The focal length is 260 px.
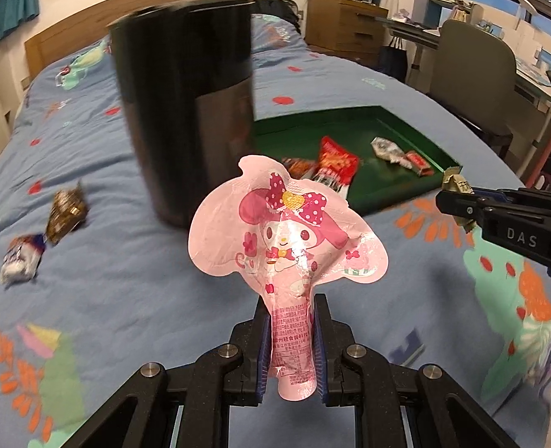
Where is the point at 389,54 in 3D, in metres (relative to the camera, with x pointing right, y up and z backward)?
(0.756, 1.172, -1.331)

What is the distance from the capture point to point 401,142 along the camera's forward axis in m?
0.414

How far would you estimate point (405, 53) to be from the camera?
53.60 inches

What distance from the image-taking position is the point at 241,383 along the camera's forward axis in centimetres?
6.5

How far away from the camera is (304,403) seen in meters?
0.160

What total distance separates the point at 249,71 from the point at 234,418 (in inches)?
11.42

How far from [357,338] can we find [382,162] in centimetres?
27.5

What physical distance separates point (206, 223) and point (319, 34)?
1989 mm

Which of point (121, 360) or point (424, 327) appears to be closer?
point (121, 360)

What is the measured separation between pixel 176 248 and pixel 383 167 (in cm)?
30.6

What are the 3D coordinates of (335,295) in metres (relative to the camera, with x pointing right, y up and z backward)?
(0.054, -0.064, -0.220)

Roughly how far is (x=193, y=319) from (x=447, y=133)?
604 millimetres

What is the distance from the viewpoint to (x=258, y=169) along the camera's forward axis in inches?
4.82

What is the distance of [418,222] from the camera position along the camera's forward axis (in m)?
0.275

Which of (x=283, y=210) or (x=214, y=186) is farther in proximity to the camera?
(x=214, y=186)

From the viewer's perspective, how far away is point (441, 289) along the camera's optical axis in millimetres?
217

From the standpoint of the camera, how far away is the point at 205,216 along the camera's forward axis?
0.099 metres

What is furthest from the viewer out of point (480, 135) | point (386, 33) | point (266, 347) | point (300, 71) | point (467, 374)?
point (386, 33)

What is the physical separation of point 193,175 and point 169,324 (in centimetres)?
13.5

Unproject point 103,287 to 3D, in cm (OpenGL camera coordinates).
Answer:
(-18.5, -6.4, -22.0)

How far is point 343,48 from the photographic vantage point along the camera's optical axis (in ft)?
4.735

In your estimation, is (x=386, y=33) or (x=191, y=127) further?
(x=386, y=33)

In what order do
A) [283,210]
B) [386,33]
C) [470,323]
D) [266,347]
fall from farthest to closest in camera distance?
[386,33], [470,323], [283,210], [266,347]
